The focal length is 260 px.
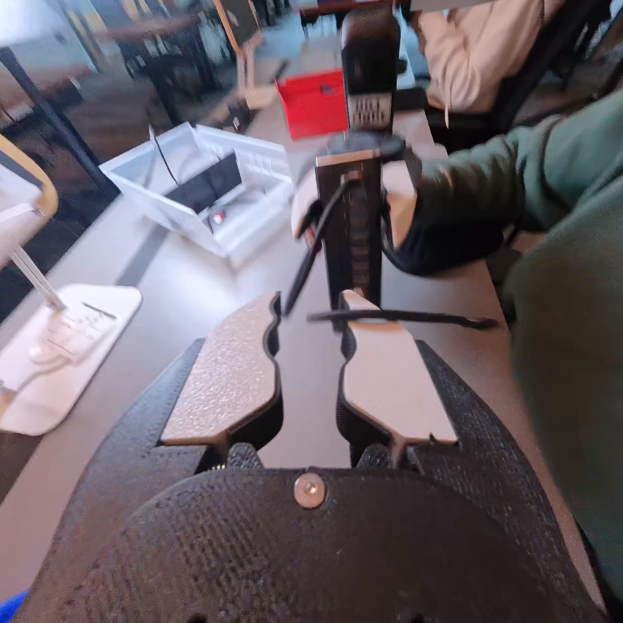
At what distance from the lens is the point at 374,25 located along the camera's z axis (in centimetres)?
18.8

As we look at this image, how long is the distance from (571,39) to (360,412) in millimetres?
1147

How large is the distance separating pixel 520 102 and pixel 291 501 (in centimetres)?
119.5

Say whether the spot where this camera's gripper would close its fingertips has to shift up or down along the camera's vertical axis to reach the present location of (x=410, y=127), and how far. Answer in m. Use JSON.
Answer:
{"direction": "up", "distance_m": 0.526}

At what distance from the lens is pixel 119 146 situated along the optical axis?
2.66 meters

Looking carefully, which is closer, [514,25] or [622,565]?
[622,565]

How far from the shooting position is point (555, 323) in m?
0.26

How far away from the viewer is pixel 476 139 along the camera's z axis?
87.5cm

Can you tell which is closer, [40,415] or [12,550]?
[12,550]

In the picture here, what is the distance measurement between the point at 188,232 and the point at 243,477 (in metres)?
0.49

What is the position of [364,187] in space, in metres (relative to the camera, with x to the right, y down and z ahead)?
(0.038, -0.088, 0.186)

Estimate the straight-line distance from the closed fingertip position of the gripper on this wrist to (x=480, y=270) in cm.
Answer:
35.8

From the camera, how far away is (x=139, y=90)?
12.091ft

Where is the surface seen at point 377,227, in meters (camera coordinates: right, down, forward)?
(0.052, -0.065, 0.203)

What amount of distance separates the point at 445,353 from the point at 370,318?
0.27 metres

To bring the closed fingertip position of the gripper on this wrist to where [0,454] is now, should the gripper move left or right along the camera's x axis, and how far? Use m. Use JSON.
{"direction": "left", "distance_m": 0.364}

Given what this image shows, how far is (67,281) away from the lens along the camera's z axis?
470 millimetres

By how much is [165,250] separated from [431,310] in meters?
0.47

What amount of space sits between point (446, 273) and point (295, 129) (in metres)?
0.65

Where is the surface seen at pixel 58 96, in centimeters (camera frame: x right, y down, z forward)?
(-142.8, -121.2, 147.6)

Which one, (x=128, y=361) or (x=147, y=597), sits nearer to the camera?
(x=147, y=597)

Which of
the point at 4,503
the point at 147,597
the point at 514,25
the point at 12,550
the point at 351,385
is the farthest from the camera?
the point at 514,25

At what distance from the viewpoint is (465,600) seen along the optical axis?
0.04 meters

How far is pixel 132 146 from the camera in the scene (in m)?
2.64

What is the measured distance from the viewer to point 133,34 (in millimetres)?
2245

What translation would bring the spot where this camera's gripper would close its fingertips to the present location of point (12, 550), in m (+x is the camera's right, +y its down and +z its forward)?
(-0.289, 0.240, 0.109)

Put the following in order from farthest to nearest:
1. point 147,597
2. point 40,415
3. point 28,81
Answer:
point 28,81, point 40,415, point 147,597
